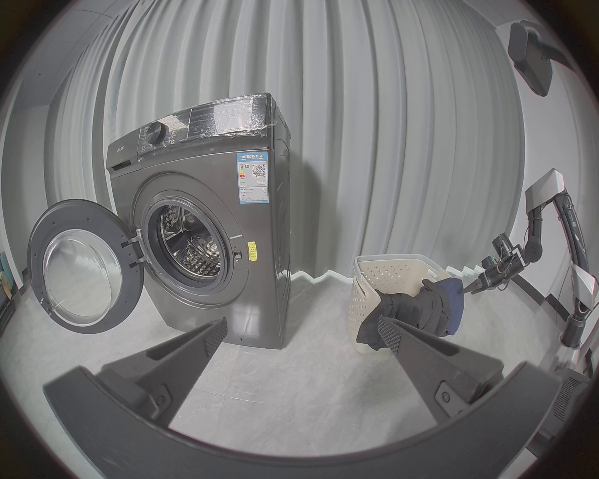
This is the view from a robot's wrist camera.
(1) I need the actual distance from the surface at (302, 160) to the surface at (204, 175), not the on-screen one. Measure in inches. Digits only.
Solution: 24.9
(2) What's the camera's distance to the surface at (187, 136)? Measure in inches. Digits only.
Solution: 11.2
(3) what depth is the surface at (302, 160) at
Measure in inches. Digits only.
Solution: 33.0
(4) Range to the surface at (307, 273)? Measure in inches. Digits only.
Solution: 42.8
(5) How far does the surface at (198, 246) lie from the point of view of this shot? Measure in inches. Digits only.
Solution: 29.2
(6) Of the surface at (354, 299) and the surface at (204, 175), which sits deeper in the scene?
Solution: surface at (354, 299)
